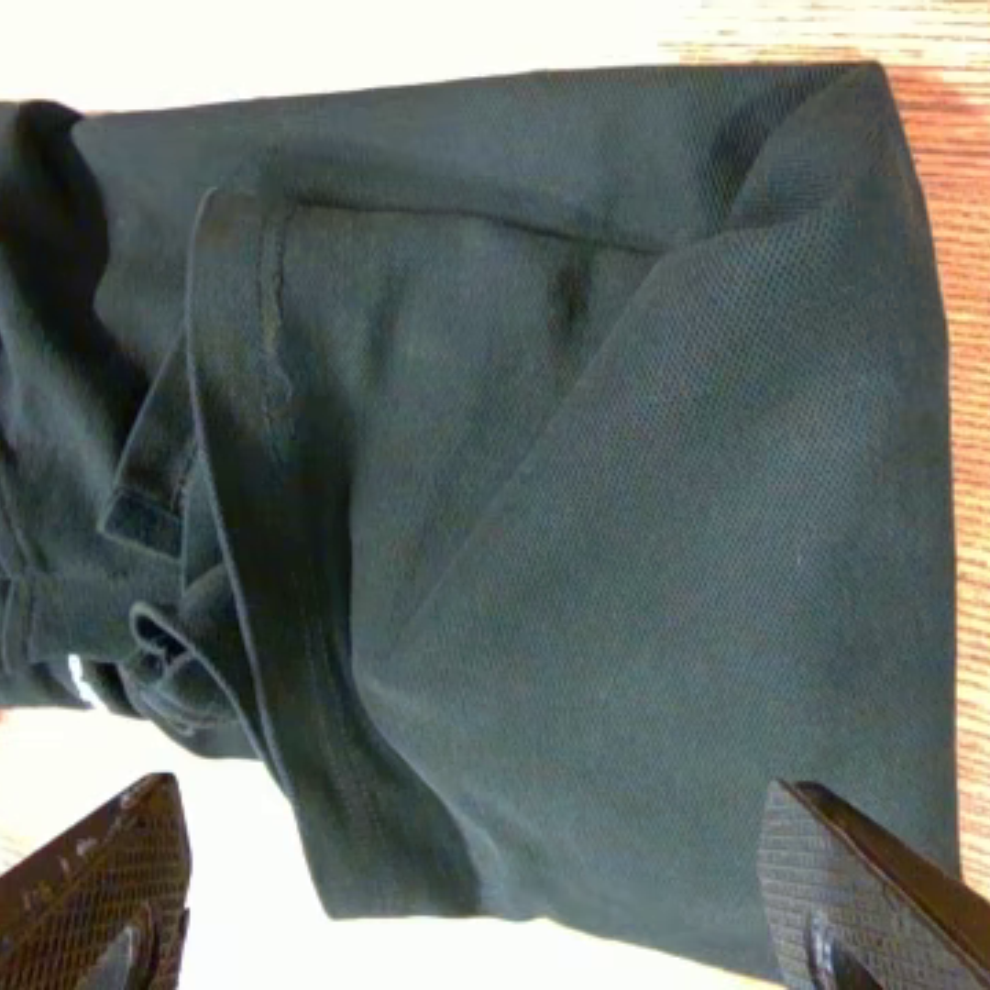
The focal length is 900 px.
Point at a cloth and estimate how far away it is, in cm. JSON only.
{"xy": [353, 424], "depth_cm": 18.0}
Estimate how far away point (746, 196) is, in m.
0.146
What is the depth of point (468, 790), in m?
0.183
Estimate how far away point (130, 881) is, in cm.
7.8
